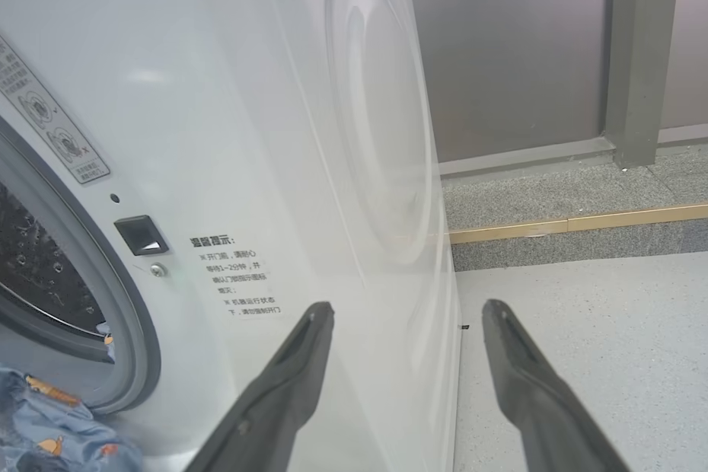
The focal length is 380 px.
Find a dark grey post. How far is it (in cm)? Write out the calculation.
Location: (636, 69)
Endpoints: (607, 76), (665, 77)
Span in the image = √((665 - 607)² + (77 - 76)²) = 58 px
True span ≈ 12.6 cm
Distance = focal length · true span / span in the image = 380 · 12.6 / 58 = 82.6 cm
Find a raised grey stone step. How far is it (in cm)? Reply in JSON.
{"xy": [570, 186], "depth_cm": 95.3}
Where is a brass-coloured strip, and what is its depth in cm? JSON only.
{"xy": [685, 211], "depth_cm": 78.6}
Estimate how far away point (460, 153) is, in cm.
105.5
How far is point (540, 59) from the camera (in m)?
0.91
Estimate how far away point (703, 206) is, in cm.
77.5
